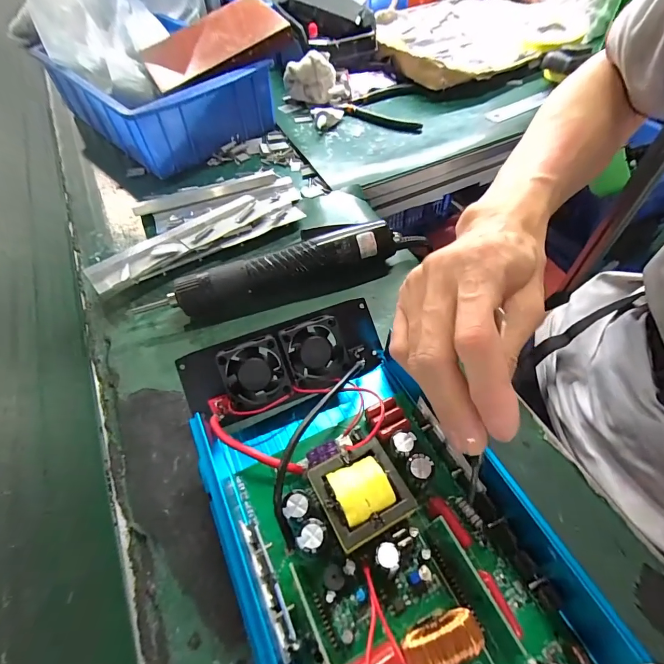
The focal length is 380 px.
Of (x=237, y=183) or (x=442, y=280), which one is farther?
(x=237, y=183)

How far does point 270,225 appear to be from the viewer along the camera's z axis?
1.252ft

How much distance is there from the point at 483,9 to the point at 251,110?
20.88 inches

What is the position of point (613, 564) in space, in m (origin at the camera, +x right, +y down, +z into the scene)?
(0.164, 0.135, 0.220)

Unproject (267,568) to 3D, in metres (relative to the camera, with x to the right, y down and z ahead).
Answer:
(-0.033, 0.122, 0.195)

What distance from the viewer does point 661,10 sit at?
251mm

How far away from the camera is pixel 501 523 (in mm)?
206

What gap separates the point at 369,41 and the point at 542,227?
494 millimetres

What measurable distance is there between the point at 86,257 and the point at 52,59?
0.848ft

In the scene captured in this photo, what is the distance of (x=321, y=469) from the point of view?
0.686ft

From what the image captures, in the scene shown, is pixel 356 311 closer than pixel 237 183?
Yes

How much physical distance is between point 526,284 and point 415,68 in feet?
1.595

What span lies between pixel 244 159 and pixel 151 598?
45.3 centimetres

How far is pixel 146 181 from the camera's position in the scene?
1.488ft

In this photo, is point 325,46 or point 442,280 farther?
point 325,46

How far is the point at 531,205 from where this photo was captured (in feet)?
0.779

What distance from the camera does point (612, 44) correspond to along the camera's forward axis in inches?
11.30

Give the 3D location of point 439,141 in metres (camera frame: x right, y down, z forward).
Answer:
(0.139, -0.248, 0.492)

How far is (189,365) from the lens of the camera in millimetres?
253

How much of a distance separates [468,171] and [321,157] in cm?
19.5

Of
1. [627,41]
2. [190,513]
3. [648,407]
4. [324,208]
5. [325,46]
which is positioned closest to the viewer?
[190,513]

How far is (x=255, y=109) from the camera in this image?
1.598 ft

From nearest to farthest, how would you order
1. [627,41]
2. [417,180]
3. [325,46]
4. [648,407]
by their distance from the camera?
[627,41] < [648,407] < [417,180] < [325,46]
